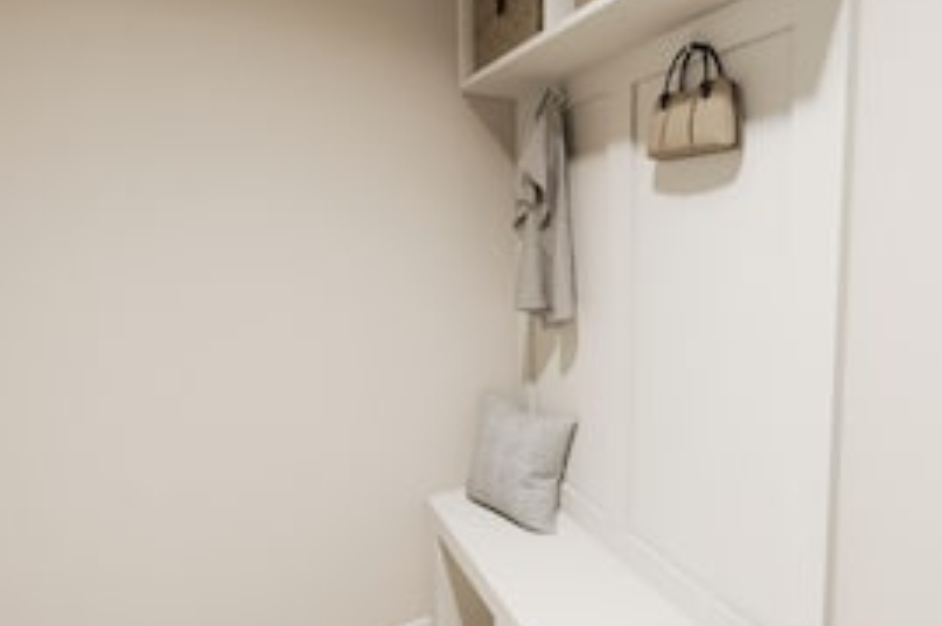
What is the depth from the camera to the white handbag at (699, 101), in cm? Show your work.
Edges: (693, 41), (693, 158)
Physical size parallel to the image plane ≈ 24.2 cm
Size in the image = 158 - 41 = 117 px
Focal length ≈ 650 px
Distance = focal length * physical size / size in the image = 650 * 24.2 / 117 = 134.4 cm
